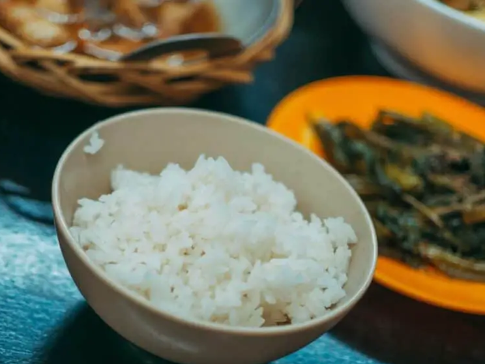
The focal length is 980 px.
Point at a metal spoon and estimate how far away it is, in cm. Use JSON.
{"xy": [187, 44], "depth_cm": 44.0}
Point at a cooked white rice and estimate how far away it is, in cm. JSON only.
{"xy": [215, 244], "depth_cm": 35.8}
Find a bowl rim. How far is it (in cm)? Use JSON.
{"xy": [177, 318], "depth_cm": 31.6}
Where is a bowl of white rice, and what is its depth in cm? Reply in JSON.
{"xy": [210, 237], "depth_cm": 35.8}
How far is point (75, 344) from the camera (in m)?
0.37
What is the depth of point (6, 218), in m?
0.41
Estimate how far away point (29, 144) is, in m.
0.45
